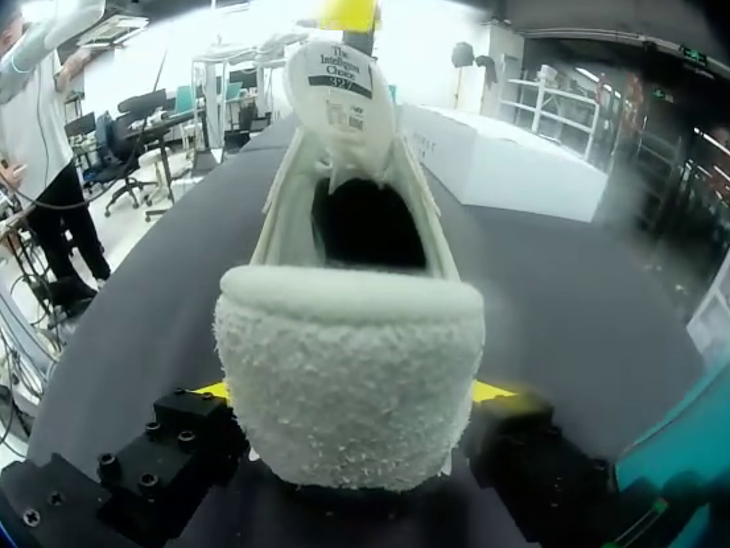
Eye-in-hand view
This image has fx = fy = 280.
Could you estimate how far pixel column 173, row 299 is from the camera?
Answer:
Roughly 7.1 inches
Tell me the distance between the camera and pixel column 409, row 456.
Answer:
Roughly 2.4 inches
Would you say pixel column 495, row 60 or pixel column 363, row 332 is farther from the camera?
Answer:
Pixel column 495, row 60
I'd like to know the distance between pixel column 173, row 299 and pixel column 139, row 330.
Answer:
Roughly 1.5 inches
Distance of pixel column 475, row 66 from the lens?
Answer:
Roughly 135.7 inches
